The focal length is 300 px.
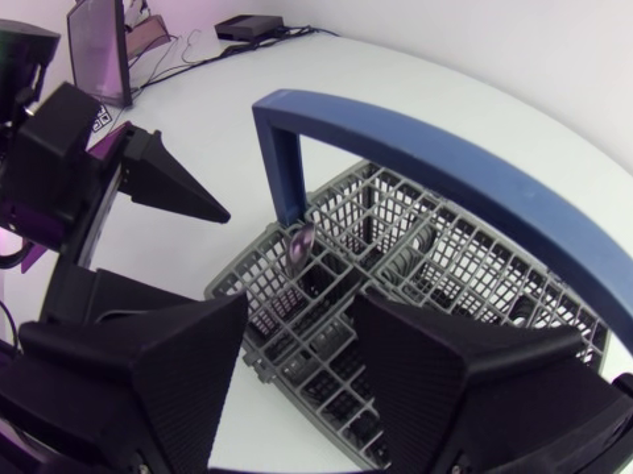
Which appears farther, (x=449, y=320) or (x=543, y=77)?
(x=543, y=77)

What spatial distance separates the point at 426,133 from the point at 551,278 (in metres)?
0.139

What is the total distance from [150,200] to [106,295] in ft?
0.326

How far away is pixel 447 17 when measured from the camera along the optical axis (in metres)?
0.441

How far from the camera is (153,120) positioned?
1.785ft

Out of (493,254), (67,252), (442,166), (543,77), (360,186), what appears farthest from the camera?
(543,77)

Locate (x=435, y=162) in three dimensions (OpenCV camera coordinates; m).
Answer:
(0.028, -0.017, 0.065)

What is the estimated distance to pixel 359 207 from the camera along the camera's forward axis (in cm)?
18.8

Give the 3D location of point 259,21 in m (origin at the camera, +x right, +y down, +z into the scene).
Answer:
(-0.163, -0.631, 0.703)

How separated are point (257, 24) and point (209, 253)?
0.726 metres

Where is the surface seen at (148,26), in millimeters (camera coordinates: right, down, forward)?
(-1126, -1410, 1413)

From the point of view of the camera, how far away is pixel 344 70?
544mm

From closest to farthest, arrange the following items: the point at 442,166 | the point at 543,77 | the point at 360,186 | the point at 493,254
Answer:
the point at 442,166, the point at 493,254, the point at 360,186, the point at 543,77

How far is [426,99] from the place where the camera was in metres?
0.453

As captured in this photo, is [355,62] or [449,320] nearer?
[449,320]

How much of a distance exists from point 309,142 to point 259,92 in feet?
0.696

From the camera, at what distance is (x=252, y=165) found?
0.404 metres

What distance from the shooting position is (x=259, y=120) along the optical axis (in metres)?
0.119

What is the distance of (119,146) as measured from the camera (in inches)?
6.60

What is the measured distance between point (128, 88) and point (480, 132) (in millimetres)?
769

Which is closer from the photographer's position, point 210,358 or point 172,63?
point 210,358

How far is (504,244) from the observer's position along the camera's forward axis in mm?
155

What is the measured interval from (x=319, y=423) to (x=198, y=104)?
607 millimetres
